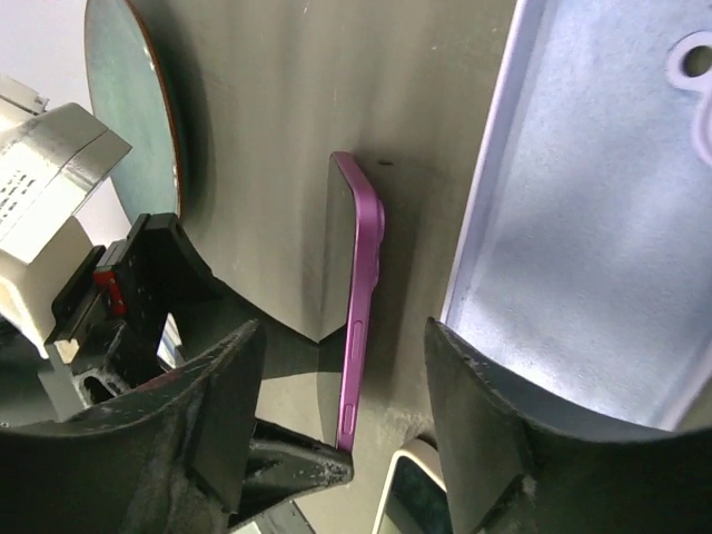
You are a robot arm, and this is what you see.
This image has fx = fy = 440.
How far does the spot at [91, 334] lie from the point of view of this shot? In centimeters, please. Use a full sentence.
The spot at [91, 334] is at a depth of 14 cm.
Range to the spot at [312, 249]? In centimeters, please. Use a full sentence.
The z-distance from the camera to the spot at [312, 249] is 24 cm.
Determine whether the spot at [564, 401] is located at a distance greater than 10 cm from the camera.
no
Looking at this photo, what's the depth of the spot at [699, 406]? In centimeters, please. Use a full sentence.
Relative to the camera, the spot at [699, 406] sits at a depth of 11 cm.
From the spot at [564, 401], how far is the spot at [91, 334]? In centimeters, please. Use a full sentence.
The distance separating the spot at [564, 401] and the spot at [91, 334] is roughly 14 cm.
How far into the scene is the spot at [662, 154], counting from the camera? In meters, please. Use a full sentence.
The range from the camera to the spot at [662, 154] is 0.11 m.
